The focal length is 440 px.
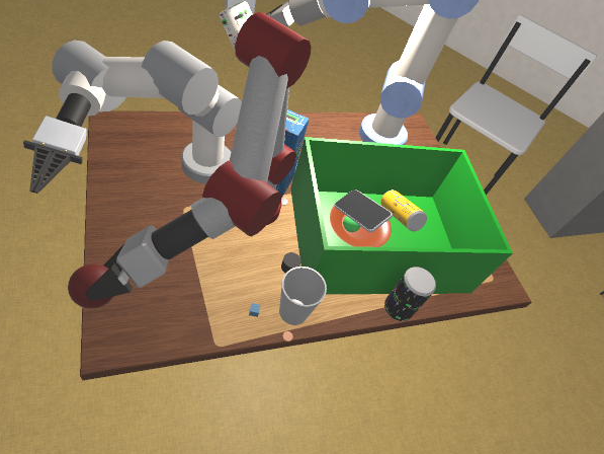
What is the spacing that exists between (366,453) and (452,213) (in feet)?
3.38

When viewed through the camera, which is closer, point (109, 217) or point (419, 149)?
point (109, 217)

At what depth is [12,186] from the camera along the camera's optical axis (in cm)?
200.3

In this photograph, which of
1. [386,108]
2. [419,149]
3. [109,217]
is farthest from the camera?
[386,108]

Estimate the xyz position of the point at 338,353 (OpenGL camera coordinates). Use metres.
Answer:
(0.153, -0.528, -1.841)

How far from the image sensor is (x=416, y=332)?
1.98 meters

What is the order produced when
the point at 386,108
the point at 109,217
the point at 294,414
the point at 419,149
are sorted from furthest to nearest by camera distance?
the point at 294,414 → the point at 386,108 → the point at 419,149 → the point at 109,217

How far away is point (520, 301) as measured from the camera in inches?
41.02

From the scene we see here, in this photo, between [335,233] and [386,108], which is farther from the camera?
[386,108]

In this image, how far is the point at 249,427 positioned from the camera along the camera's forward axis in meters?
1.60

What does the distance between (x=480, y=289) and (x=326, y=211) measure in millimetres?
409

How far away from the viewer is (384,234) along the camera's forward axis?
3.475 ft

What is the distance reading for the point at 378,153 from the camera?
3.389 feet

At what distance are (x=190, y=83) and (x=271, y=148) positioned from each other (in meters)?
0.23

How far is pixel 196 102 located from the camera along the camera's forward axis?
2.683ft

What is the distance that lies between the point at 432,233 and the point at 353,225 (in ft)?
0.75

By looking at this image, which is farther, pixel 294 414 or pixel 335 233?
pixel 294 414

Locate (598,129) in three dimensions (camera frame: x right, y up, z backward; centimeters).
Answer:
(149.1, 49.1, -221.0)

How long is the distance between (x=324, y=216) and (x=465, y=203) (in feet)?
1.11

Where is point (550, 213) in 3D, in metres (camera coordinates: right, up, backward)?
(1.425, 0.078, -2.513)

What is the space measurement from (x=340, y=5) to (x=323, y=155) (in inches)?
13.37

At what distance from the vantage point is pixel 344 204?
3.451 feet

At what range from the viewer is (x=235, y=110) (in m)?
0.95
